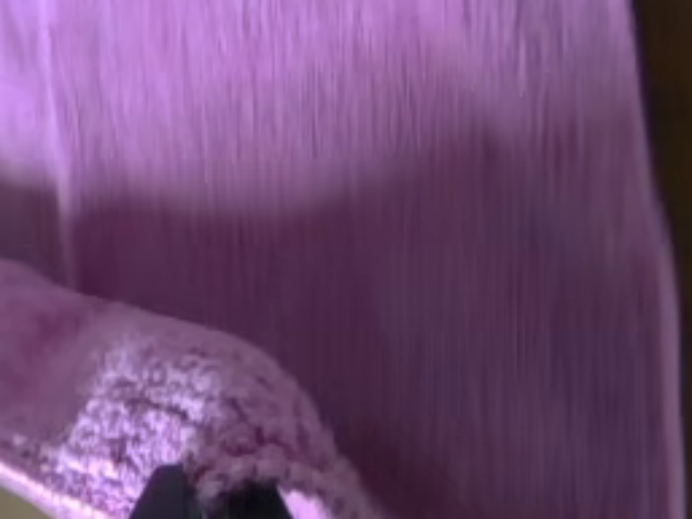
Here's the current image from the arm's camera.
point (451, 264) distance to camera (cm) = 15.4
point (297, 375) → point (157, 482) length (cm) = 9.6
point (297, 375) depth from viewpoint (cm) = 18.2
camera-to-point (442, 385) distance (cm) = 16.0
